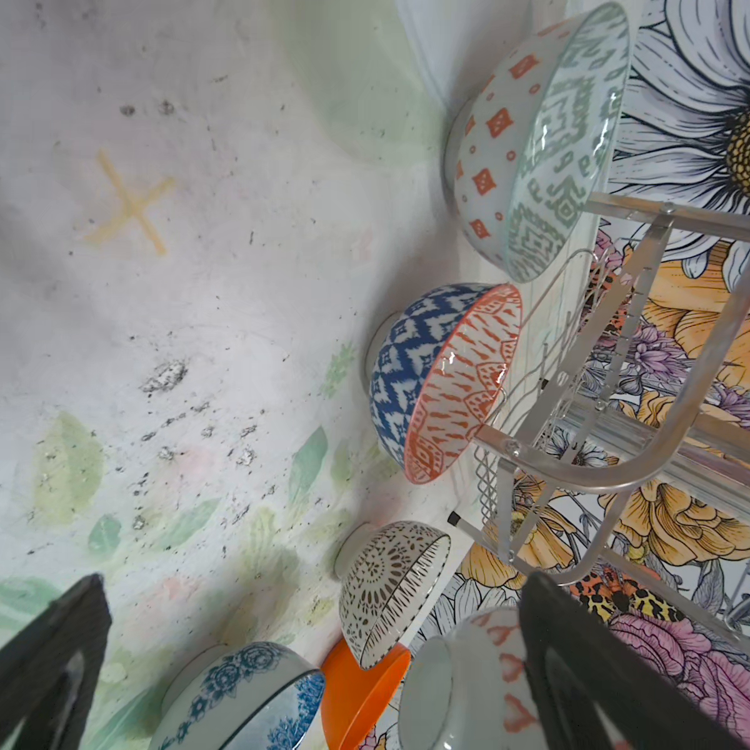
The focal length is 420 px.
Question: is the blue lattice bowl @ column 417, row 354 more right than the gripper fingers
Write 1 for yes and 0 for no.
Answer: 1

